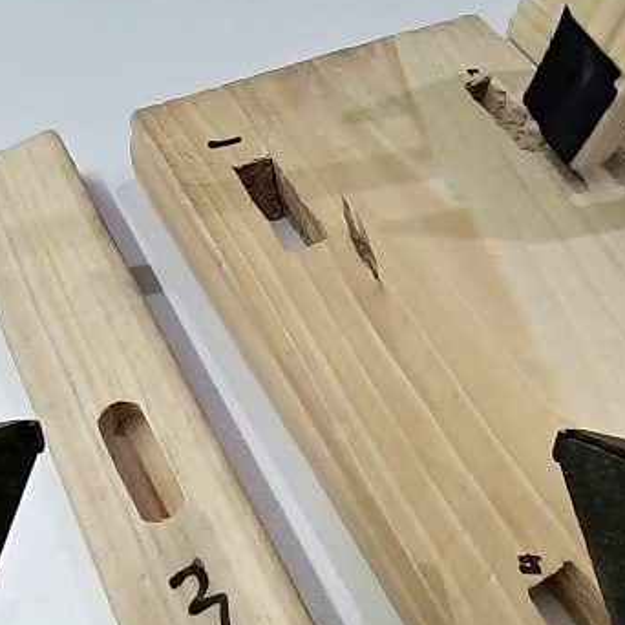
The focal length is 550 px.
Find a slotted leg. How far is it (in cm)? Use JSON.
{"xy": [66, 337], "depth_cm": 13.9}
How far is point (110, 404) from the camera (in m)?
0.133
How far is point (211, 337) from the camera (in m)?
0.167
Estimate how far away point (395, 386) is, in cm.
13.7
